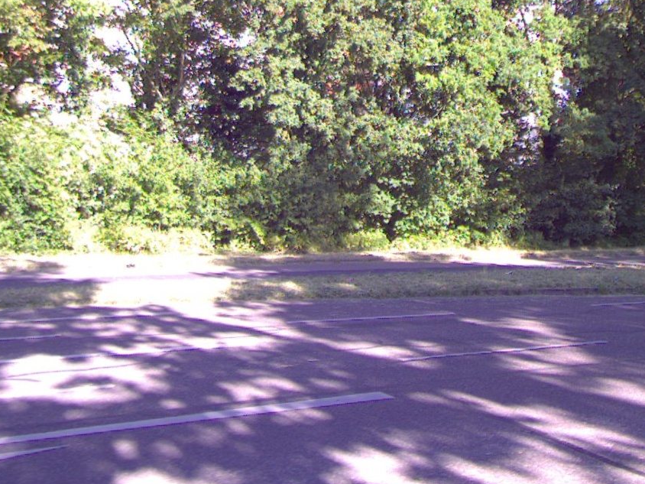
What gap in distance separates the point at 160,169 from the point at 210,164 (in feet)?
7.07

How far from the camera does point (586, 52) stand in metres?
25.9

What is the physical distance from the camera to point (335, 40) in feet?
66.5

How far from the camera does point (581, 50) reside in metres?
25.9

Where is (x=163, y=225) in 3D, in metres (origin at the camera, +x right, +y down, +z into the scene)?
(-4.47, -0.44, 21.09)

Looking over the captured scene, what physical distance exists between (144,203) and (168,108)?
271 inches

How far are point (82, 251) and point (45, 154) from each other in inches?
107

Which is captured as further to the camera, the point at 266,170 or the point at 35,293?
the point at 266,170

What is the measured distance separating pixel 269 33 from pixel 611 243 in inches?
525

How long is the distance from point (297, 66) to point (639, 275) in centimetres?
1170

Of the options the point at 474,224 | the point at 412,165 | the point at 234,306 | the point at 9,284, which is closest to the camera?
the point at 234,306

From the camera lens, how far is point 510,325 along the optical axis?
10.0 meters

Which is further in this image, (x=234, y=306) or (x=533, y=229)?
(x=533, y=229)

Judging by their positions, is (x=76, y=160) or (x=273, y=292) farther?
(x=76, y=160)

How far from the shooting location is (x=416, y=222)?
80.8 feet

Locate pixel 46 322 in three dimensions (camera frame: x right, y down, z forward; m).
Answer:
(-3.48, 0.97, 9.47)

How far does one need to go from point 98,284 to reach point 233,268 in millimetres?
3744

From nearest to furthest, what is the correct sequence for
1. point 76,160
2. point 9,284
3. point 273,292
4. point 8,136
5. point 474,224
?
point 9,284 → point 273,292 → point 8,136 → point 76,160 → point 474,224

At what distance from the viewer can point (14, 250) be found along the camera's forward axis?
61.0 ft

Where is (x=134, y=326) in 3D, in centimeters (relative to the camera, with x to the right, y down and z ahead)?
(-236, 101, 944)

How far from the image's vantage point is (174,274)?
47.3 ft

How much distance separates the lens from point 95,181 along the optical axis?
2090 cm

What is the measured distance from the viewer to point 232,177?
873 inches
